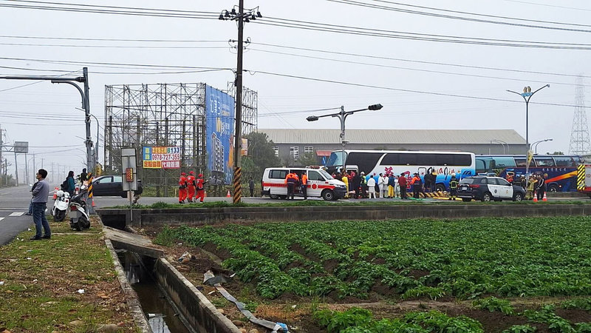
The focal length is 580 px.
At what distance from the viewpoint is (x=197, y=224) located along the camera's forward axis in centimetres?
2289

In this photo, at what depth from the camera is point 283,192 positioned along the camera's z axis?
34906mm

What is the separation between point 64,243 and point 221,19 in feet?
49.7

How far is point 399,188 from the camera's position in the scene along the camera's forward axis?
43.2 metres

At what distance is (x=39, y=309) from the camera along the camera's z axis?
7613 mm

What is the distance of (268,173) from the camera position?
1406 inches

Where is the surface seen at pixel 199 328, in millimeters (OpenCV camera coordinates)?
(-1495, 2535, 9117)

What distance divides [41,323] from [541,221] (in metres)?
21.5

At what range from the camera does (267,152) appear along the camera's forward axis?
73.4 m

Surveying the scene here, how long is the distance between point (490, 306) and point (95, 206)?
898 inches

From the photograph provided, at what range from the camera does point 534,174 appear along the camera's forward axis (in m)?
44.9

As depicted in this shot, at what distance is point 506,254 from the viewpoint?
41.9 ft

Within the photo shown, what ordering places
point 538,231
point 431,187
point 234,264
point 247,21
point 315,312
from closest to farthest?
point 315,312
point 234,264
point 538,231
point 247,21
point 431,187

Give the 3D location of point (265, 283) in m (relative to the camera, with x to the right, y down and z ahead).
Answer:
(-0.53, 2.09, 10.43)

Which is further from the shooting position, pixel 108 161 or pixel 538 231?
pixel 108 161

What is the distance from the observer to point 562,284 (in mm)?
9328

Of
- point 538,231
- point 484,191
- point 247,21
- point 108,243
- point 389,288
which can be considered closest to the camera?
point 389,288

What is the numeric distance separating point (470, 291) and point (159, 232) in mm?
13972

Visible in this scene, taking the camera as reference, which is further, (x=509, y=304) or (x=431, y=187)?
(x=431, y=187)

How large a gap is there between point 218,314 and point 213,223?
15.5 m

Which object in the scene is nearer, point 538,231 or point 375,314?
point 375,314

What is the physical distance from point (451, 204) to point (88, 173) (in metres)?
17.1

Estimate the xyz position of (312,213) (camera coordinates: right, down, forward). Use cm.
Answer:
(72, 203, 2519)
